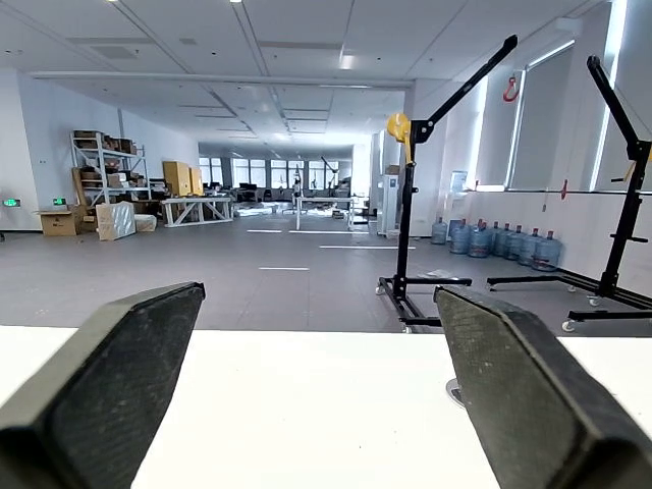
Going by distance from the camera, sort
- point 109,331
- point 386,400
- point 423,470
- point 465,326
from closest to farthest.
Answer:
point 109,331 → point 465,326 → point 423,470 → point 386,400

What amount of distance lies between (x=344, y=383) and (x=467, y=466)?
5.06 inches

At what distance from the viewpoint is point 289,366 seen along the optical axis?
0.35m

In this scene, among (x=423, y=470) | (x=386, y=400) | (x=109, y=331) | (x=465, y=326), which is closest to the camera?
(x=109, y=331)

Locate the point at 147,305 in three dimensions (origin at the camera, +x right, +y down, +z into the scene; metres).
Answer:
(-0.040, 0.008, 0.069)

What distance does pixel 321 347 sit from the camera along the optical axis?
390mm

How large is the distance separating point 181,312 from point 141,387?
0.071 feet

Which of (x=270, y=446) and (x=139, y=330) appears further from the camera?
(x=270, y=446)

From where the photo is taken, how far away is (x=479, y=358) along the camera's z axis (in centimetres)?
7.3

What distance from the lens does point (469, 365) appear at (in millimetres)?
78

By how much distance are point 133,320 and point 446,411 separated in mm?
294

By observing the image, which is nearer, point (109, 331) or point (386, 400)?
point (109, 331)

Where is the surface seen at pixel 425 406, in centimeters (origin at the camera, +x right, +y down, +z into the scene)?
(9.4, 13.1, 29.2)

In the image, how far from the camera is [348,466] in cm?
22.9

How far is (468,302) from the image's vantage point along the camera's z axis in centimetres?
7.9

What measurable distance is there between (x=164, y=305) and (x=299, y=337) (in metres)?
0.35

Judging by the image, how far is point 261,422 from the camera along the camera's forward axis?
0.27 metres

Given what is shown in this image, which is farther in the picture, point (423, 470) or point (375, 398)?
point (375, 398)

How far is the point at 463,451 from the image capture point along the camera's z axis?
24.3 cm

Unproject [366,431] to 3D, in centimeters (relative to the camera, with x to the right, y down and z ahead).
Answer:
(3.4, 13.8, 26.1)

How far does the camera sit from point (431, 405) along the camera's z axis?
0.29m

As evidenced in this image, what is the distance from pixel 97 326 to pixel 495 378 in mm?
83

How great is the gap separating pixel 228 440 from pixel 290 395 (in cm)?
7.0
